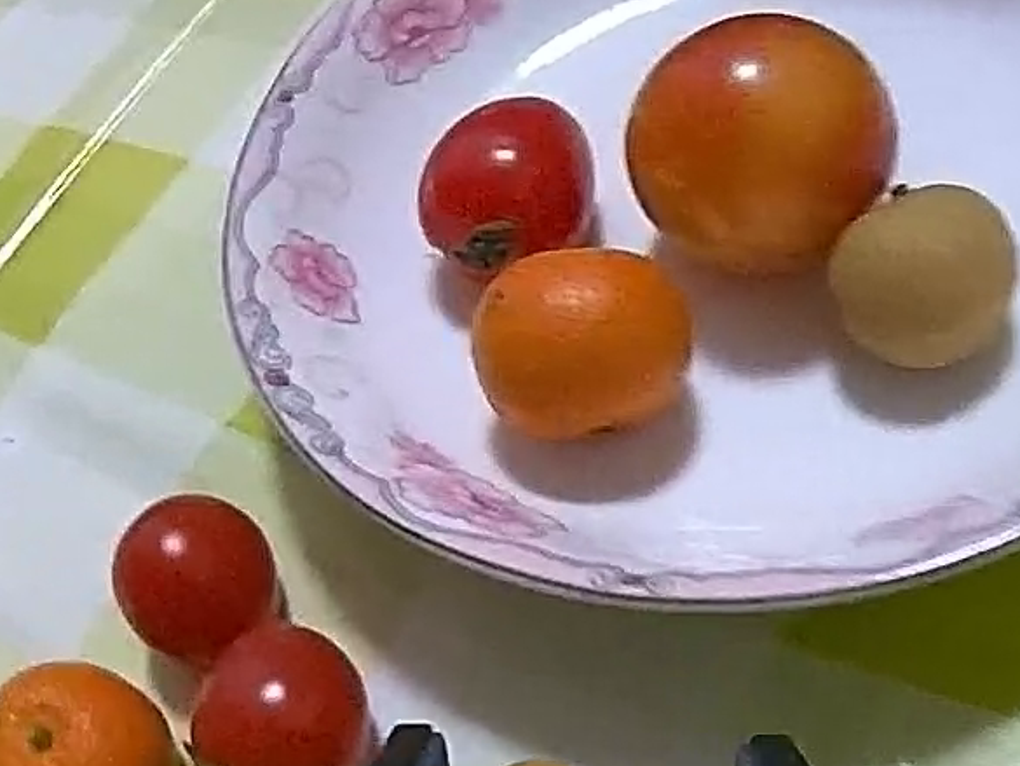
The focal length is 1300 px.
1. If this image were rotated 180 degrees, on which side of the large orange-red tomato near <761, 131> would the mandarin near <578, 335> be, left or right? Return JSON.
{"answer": "right"}
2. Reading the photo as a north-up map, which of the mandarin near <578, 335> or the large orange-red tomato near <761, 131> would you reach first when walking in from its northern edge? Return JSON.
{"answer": "the large orange-red tomato"}
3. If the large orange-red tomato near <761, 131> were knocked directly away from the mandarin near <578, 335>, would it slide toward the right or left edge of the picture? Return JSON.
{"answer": "right"}
